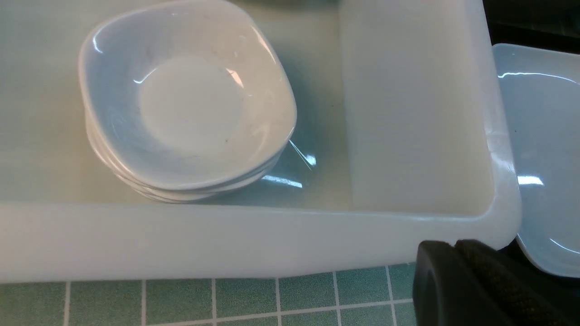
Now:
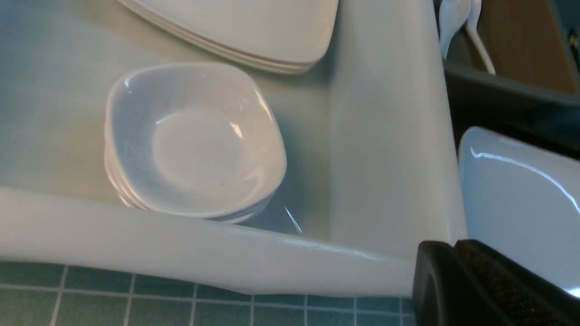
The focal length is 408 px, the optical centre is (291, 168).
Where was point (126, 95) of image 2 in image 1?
[97, 54]
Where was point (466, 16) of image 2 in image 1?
out of view
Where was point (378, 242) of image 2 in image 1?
[407, 188]
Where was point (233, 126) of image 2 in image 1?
[229, 71]
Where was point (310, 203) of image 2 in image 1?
[326, 148]
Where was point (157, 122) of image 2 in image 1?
[139, 80]
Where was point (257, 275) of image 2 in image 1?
[274, 259]
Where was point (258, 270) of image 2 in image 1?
[274, 252]
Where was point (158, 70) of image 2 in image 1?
[132, 14]
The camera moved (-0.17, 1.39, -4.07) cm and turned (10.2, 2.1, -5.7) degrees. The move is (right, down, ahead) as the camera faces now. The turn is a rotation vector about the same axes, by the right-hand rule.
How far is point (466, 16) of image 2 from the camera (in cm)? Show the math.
In image 1: out of view, so can't triangulate
Depth ~ 56.7 cm
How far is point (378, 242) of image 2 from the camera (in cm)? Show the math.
In image 1: (407, 188)
Lens distortion: small
Corrected for the turn = (407, 188) rotated by (-10.2, -2.1, 5.7) degrees = (388, 273)
Disparity in y = 273 - 242 = 31 px
Pixels from centre = 273 - 168 = 105 px
Depth = (focal length * move down - pixels from centre * move ahead) / disparity = (408 * 1.39 - 105 * (-4.07)) / 31 = (567.12 - (-427.35)) / 31 = 994.47 / 31 = 32.1 cm
